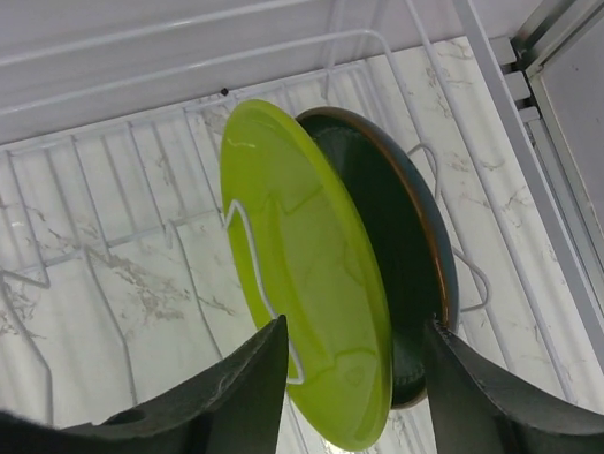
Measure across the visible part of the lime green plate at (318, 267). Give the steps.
Physical size ≈ 13.5 cm
Opposite edges: (257, 100), (361, 448)
Apparent size = √((361 − 257)² + (448 − 100)²) = 363 px
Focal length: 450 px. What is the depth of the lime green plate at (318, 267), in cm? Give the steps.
Distance from the camera = focal length × physical size / apparent size = 450 × 13.5 / 363 = 16.7 cm
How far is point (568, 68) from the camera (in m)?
0.34
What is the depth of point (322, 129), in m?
0.18
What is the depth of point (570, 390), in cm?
29.8
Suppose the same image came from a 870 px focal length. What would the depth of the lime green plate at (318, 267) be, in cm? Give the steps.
Distance from the camera = focal length × physical size / apparent size = 870 × 13.5 / 363 = 32.4 cm
